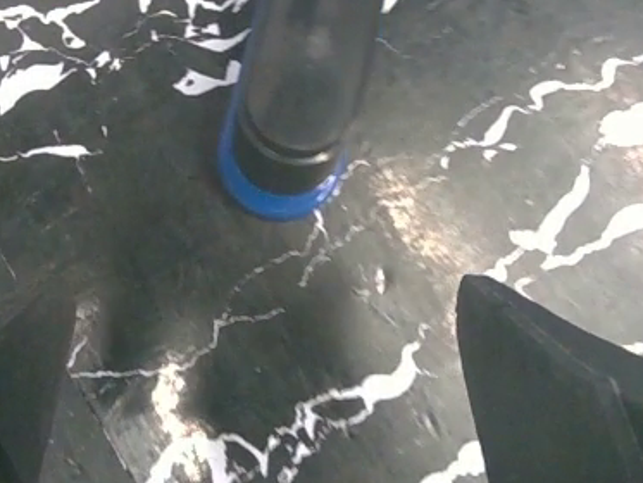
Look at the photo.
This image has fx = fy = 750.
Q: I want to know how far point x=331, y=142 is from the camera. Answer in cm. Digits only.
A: 16.0
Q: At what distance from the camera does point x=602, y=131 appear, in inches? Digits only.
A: 9.1
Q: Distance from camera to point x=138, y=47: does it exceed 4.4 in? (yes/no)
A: yes
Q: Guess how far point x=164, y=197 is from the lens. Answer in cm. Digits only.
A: 22.0
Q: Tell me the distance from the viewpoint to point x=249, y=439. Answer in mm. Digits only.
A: 223
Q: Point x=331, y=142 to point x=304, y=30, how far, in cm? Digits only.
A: 2.5
